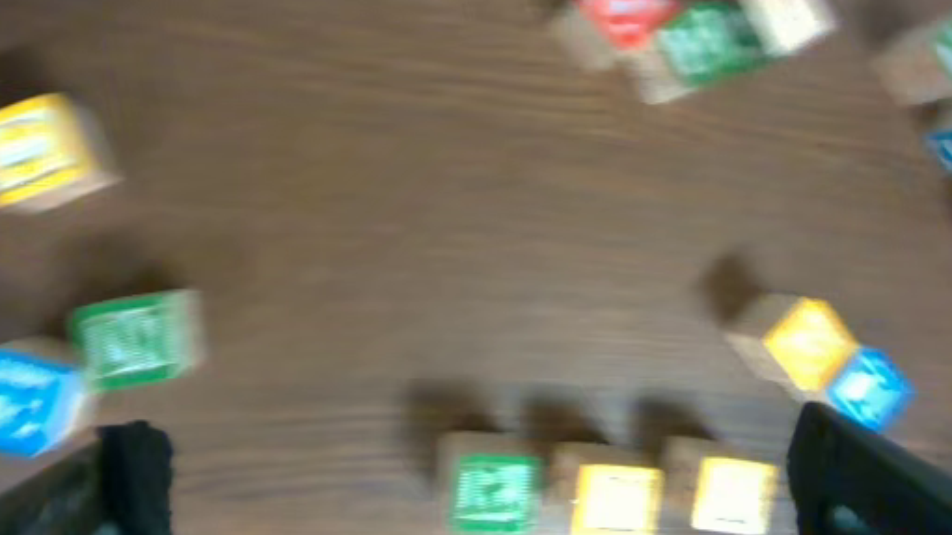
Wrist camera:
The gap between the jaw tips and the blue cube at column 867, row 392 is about 25.5 centimetres.
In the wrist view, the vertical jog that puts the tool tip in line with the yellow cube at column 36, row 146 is 1.0 centimetres up.
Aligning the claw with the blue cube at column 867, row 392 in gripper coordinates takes 18.3 centimetres to the right and 10.9 centimetres down.
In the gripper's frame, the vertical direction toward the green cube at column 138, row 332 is down.
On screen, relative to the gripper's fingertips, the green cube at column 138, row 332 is higher.
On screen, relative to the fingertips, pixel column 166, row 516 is lower.
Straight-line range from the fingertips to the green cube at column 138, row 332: 16.1 centimetres.
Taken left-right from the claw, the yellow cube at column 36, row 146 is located 14.5 centimetres to the left.
